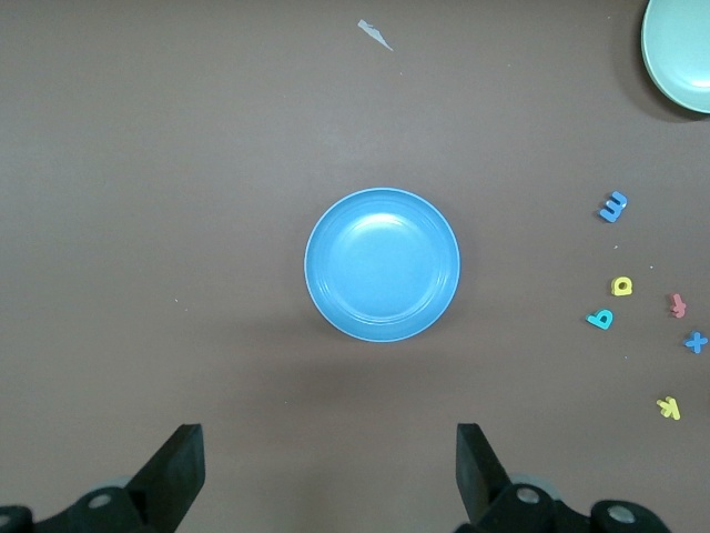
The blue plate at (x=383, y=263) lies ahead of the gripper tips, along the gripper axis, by 0.406 m.
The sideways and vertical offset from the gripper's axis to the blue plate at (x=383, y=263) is 0.042 m right and 0.037 m up.
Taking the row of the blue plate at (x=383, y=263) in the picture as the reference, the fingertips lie below it.
